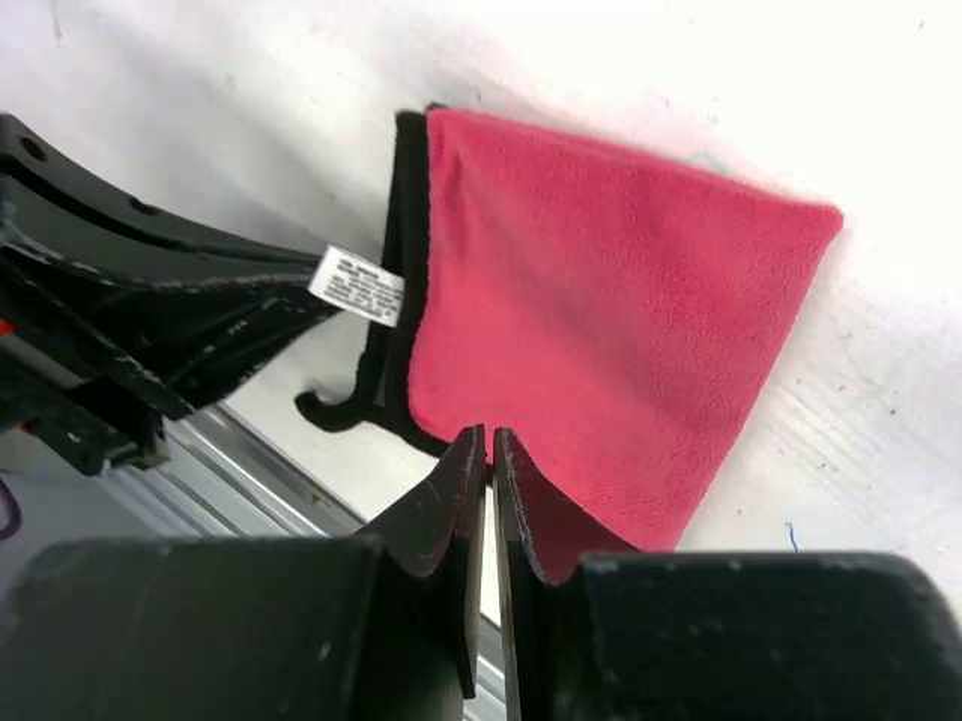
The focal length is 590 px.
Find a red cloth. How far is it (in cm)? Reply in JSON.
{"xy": [617, 289], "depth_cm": 20.6}
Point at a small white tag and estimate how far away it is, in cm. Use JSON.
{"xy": [349, 281], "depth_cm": 22.2}
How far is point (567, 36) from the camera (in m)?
0.201
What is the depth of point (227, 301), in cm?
20.3
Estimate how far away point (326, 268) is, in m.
0.217
